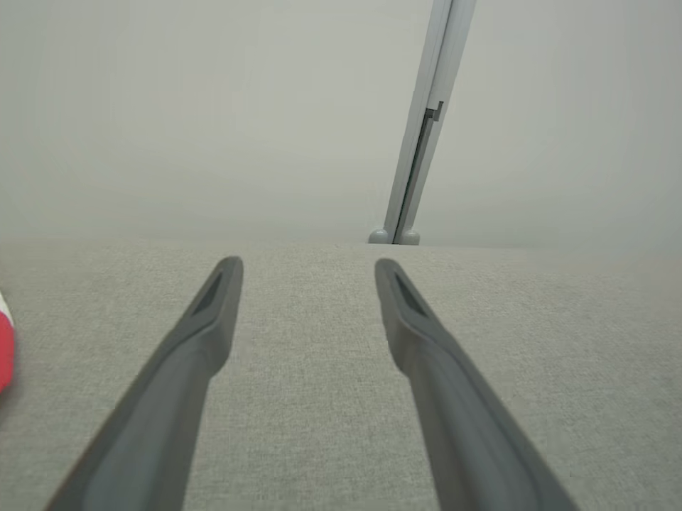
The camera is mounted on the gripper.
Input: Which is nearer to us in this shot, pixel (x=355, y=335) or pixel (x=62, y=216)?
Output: Pixel (x=355, y=335).
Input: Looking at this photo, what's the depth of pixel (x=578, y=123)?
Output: 67.9 cm.
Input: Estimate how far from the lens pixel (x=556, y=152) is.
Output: 70.4 cm.
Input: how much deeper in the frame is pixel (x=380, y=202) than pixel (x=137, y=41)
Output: 21.2 cm.
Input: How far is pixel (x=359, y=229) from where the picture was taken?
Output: 73.3 cm.
